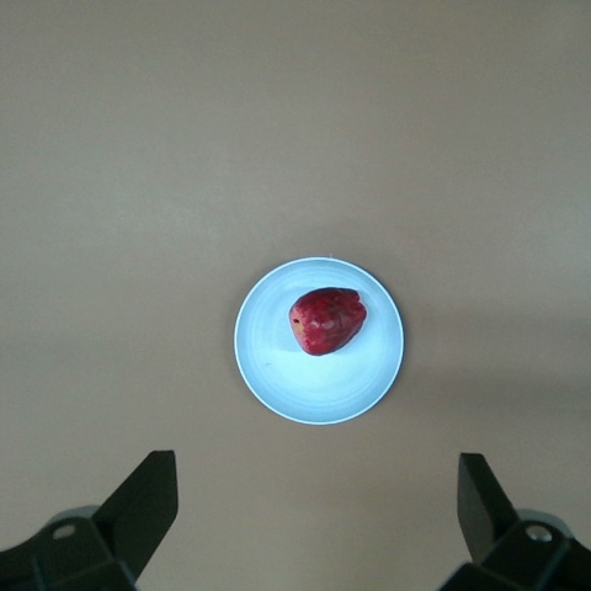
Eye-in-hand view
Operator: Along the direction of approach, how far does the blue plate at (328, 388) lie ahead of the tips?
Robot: Approximately 411 mm.
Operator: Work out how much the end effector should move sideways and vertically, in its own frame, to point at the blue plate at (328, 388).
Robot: 14 mm to the left, 81 mm down.
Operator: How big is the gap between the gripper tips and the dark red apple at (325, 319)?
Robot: Approximately 335 mm.
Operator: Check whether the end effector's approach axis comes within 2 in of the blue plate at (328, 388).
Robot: Nope.
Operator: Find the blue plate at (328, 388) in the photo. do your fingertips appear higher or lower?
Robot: Lower.
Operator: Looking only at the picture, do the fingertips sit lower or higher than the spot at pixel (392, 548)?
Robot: Higher.
